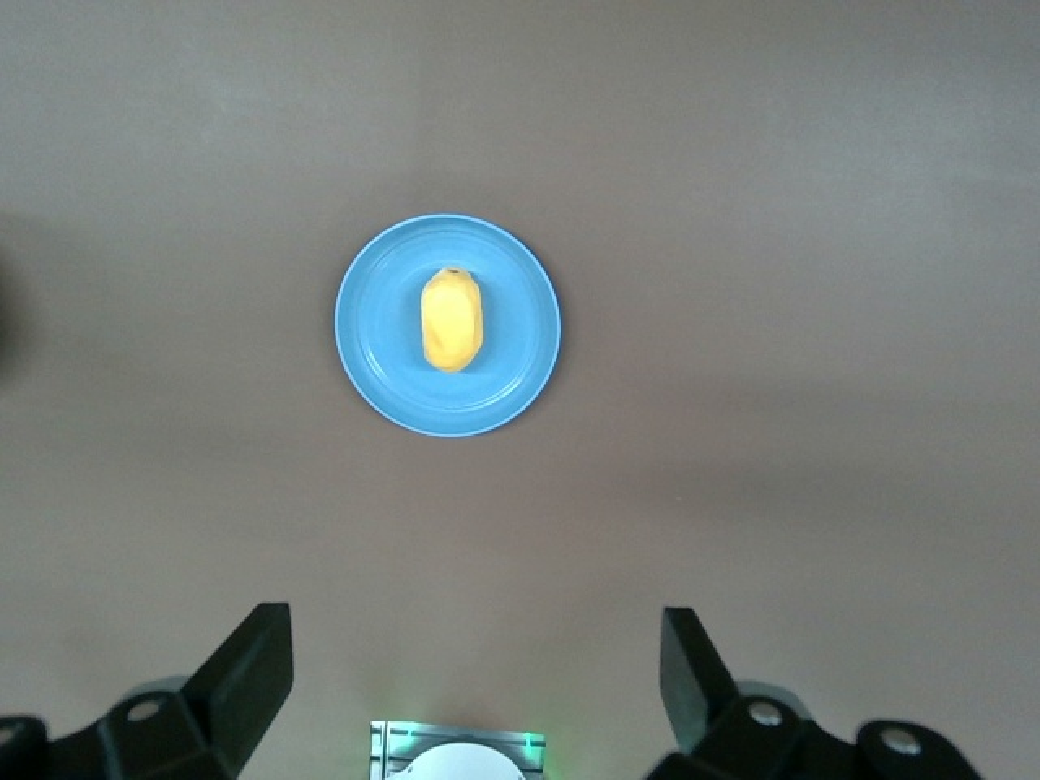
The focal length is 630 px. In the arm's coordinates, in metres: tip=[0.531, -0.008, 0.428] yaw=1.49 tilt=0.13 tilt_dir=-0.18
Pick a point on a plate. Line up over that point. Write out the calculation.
Plate: pixel (512, 348)
Going straight down, the gripper lands at: (513, 345)
Gap right in the picture ≈ -0.001 m
Gap up in the picture ≈ -0.003 m
Picture right, in the arm's axes = (cos(yaw), sin(yaw)) = (cos(1.49), sin(1.49)) = (0.081, 0.997)
Picture up, in the arm's axes = (-sin(yaw), cos(yaw)) = (-0.997, 0.081)
Move = gap right * picture right + gap up * picture up = -0.001 * (0.081, 0.997) + (-0.003) * (-0.997, 0.081) = (0.003, -0.001) m
Target = tip + move = (0.531, -0.008) + (0.003, -0.001) = (0.534, -0.009) m
Length of the move = sqrt(0.003^2 + (-0.001)^2) = 0.003 m
Lined up before moving (within 0.02 m)? 0.003 < 0.02, so yes
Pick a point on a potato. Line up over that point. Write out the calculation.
Potato: pixel (454, 319)
Going straight down, the gripper lands at: (513, 345)
Gap right in the picture ≈ -0.048 m
Gap up in the picture ≈ 0.030 m
Picture right, in the arm's axes = (cos(yaw), sin(yaw)) = (cos(1.49), sin(1.49)) = (0.081, 0.997)
Picture up, in the arm's axes = (-sin(yaw), cos(yaw)) = (-0.997, 0.081)
Move = gap right * picture right + gap up * picture up = -0.048 * (0.081, 0.997) + 0.030 * (-0.997, 0.081) = (-0.034, -0.045) m
Target = tip + move = (0.531, -0.008) + (-0.034, -0.045) = (0.497, -0.053) m
Length of the move = sqrt((-0.034)^2 + (-0.045)^2) = 0.056 m
Lined up before moving (within 0.02 m)? 0.056 >= 0.02, so no
